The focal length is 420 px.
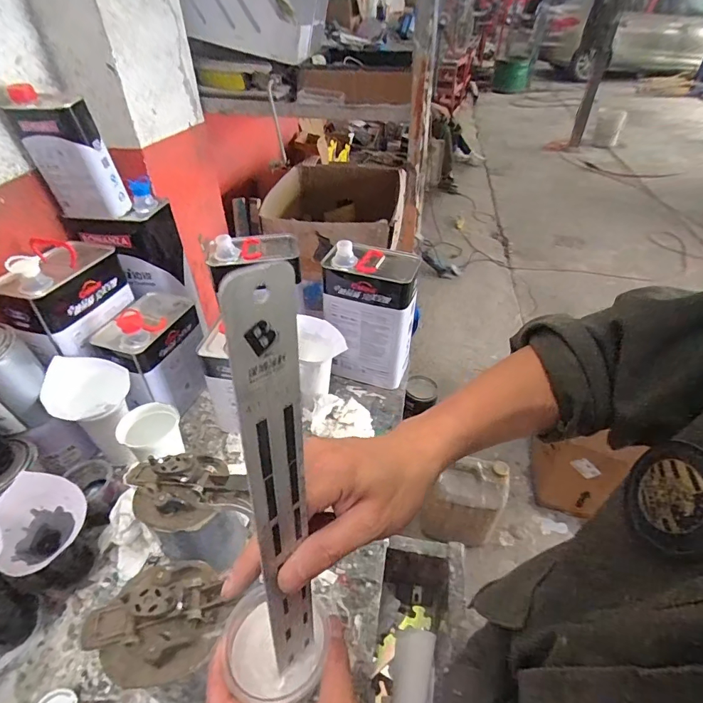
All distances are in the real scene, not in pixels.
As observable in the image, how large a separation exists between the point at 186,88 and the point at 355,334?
64.2 centimetres

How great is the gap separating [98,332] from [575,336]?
731mm

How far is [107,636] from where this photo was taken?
1.304 feet

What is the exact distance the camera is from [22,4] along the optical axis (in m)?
0.657

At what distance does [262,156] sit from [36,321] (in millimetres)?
672

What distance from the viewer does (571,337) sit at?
0.366 meters

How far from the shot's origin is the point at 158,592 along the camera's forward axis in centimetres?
39.6

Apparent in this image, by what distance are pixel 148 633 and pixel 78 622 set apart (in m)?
0.227

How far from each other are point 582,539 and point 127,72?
3.057 feet

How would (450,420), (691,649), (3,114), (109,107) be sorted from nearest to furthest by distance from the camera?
(691,649) < (450,420) < (3,114) < (109,107)

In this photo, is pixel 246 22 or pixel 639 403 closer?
pixel 639 403

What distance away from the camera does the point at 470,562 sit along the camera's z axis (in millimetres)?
1408

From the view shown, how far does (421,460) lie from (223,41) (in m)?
1.102

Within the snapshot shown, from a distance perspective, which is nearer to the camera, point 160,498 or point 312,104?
point 160,498

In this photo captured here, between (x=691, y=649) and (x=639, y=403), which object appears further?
(x=639, y=403)

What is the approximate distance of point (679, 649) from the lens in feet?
0.678

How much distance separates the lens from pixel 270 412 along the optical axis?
183 mm

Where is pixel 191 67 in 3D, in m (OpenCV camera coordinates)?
(-0.345, -0.611, 0.907)

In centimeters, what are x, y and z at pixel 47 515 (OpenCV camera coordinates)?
(-41.3, 22.3, 57.3)

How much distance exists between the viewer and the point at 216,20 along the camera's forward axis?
3.074 feet

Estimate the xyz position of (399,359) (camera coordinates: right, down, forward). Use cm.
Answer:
(9.5, 1.6, 83.7)

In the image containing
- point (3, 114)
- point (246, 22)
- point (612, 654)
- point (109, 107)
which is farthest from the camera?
point (246, 22)

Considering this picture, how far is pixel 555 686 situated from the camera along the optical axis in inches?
10.26
